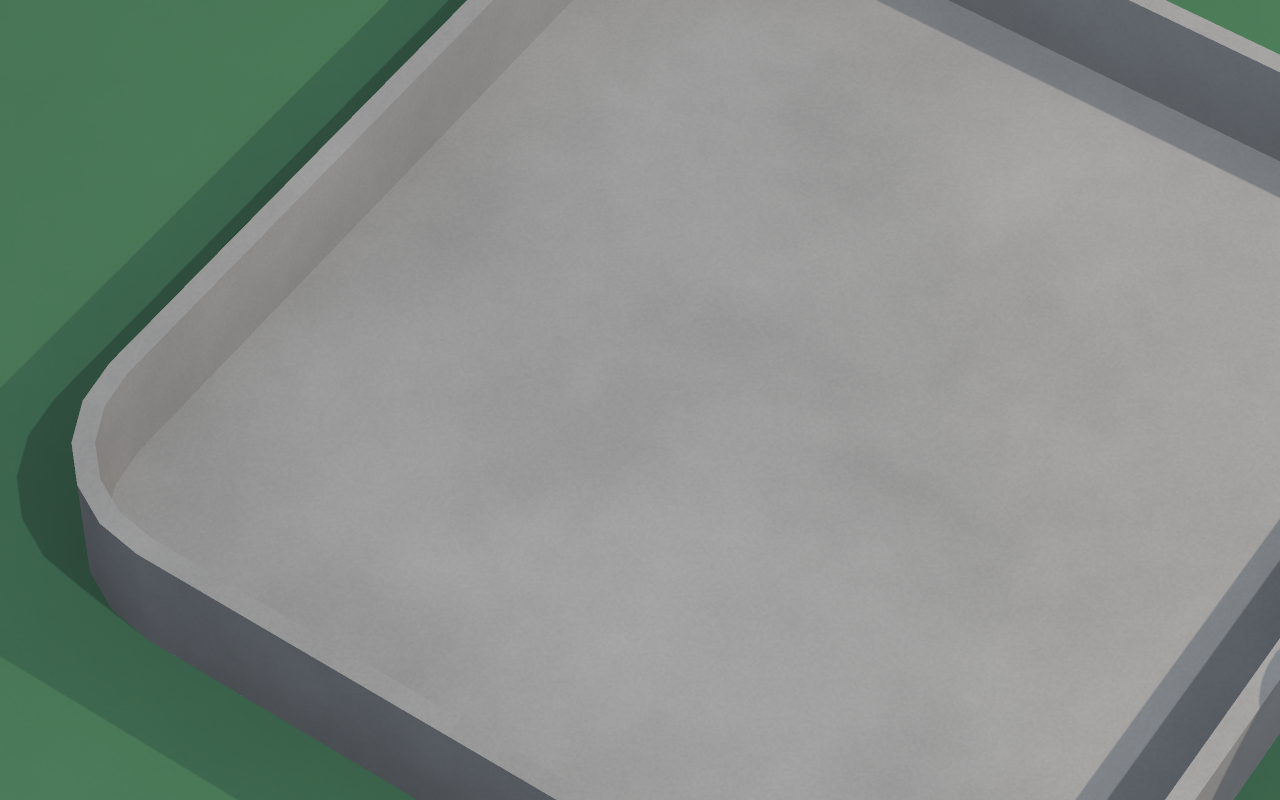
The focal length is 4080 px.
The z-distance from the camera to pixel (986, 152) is 91.9 centimetres.
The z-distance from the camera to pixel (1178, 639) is 83.7 centimetres.
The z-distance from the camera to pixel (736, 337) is 88.4 centimetres.
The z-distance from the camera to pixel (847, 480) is 86.1 centimetres.
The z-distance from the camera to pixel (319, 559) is 84.5 centimetres.
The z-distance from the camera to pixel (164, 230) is 90.4 centimetres.
